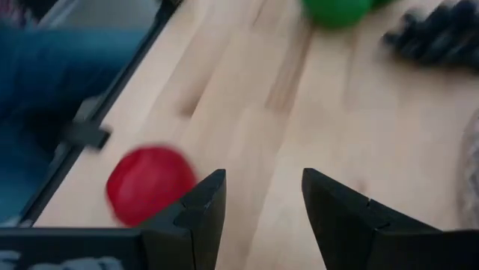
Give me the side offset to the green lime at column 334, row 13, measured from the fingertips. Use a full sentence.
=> Seen from the wrist camera, the green lime at column 334, row 13 is offset from the fingertips by 8.6 cm to the right.
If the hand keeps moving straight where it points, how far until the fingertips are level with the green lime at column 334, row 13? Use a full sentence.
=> Only counting the approach direction, the green lime at column 334, row 13 is forward of the fingertip plane by 17.8 cm.
